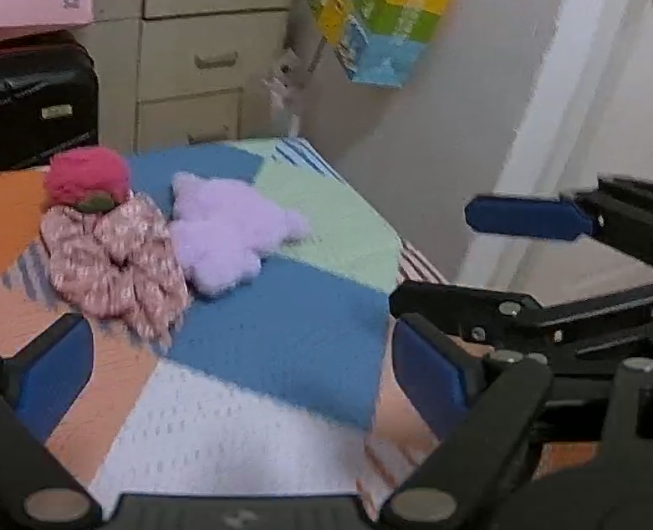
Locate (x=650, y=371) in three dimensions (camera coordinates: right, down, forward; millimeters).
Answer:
(56, 20, 97)

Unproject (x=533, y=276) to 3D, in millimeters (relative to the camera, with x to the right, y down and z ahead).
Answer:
(376, 28, 1096)

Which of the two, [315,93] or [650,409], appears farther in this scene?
[315,93]

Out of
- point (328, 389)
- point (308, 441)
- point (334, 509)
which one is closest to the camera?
point (334, 509)

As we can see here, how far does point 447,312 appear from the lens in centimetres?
21.1

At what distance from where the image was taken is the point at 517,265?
1.073 metres

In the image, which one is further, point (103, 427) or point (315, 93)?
point (315, 93)

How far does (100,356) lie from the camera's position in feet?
1.091

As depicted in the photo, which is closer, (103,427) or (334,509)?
(334,509)

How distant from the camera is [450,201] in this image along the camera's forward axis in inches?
39.98

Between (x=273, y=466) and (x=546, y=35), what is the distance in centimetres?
69.3

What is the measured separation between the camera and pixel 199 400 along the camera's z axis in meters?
0.329

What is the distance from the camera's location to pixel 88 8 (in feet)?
2.762

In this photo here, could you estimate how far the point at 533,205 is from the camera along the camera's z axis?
0.265m

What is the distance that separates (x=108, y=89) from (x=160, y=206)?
81.4cm

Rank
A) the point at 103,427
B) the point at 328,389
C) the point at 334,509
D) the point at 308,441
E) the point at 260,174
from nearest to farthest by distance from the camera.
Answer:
the point at 334,509, the point at 103,427, the point at 308,441, the point at 328,389, the point at 260,174

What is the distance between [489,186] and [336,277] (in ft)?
1.859

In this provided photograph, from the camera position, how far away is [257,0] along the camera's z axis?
1.210 metres

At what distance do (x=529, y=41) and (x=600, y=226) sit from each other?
636mm

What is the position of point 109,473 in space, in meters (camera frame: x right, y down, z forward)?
(-0.102, 0.105, 0.282)

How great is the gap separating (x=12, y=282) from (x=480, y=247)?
2.587 ft

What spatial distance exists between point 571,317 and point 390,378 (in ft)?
0.668

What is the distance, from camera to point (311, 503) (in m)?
0.066
